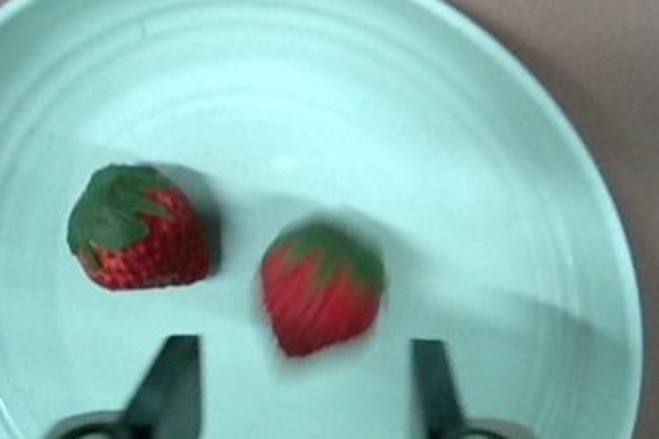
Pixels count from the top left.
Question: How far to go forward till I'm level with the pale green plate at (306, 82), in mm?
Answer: 39 millimetres

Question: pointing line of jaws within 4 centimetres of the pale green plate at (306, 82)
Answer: no

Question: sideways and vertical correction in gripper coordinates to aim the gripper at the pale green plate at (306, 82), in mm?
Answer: left: 1 millimetre / up: 68 millimetres

